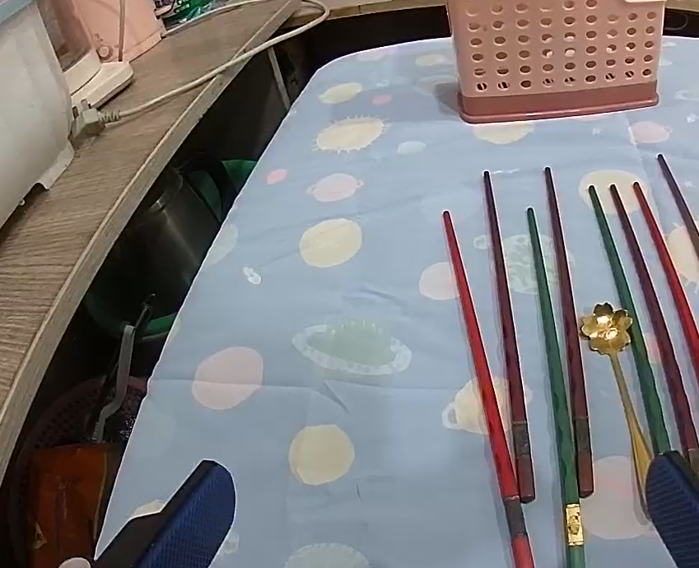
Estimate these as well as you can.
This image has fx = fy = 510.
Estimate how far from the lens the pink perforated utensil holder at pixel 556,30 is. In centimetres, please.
Its depth is about 34.1 cm.
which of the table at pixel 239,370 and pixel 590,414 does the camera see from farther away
It would be the table at pixel 239,370.
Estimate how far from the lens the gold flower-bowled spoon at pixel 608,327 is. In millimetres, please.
I'd estimate 245 mm.
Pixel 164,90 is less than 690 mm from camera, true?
yes
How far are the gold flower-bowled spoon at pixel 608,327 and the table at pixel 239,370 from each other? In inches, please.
Around 8.5 in.
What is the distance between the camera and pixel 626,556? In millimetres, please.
Depth: 175 mm.
